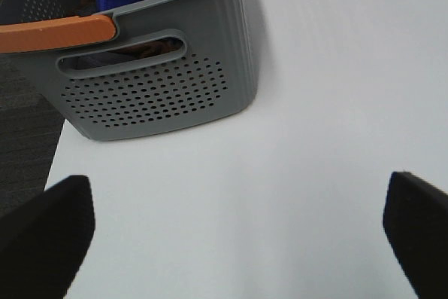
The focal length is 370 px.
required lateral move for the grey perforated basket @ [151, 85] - Left.
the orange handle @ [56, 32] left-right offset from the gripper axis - Left: 147 mm.
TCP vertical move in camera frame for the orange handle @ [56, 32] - Up.
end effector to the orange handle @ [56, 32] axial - 209 mm.
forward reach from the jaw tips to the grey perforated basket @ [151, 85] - 264 mm.
